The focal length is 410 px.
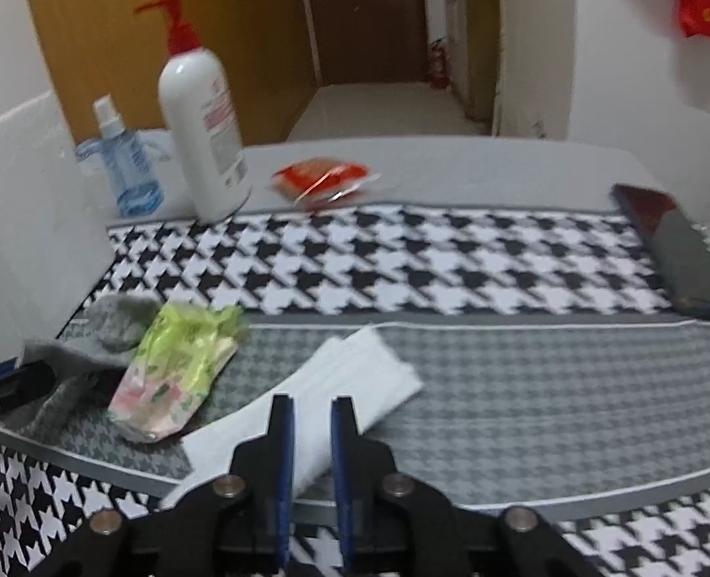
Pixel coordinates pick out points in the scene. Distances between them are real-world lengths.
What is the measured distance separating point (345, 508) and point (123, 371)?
0.199m

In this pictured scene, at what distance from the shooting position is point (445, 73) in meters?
3.137

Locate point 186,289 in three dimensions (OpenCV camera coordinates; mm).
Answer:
(-119, 0, 269)

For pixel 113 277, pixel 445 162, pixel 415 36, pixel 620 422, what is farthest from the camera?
pixel 415 36

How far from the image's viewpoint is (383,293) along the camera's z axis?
25.0 centimetres

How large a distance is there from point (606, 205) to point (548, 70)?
1172 mm

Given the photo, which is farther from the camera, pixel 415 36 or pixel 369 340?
pixel 415 36

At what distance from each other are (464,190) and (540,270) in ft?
0.375

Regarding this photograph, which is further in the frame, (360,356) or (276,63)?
(276,63)

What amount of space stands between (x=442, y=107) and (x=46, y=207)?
303.1 cm

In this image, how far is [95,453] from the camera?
172 millimetres

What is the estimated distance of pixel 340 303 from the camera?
0.812 feet

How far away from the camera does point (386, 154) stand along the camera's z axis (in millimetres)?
402

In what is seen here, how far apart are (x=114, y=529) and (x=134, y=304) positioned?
17.2 centimetres

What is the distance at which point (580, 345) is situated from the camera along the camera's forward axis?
20.7 centimetres

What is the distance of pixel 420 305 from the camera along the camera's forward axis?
240mm

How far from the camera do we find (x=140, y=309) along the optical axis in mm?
206

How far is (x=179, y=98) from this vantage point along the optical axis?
25.8 centimetres

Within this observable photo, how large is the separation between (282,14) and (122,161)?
2659 mm

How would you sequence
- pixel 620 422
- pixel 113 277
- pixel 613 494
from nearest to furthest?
pixel 613 494 → pixel 620 422 → pixel 113 277

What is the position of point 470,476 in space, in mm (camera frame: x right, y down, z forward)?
(53, 82, 160)

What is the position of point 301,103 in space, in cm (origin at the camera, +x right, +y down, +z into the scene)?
(-38.0, -141.1, 283.1)

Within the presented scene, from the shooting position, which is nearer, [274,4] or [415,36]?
[274,4]
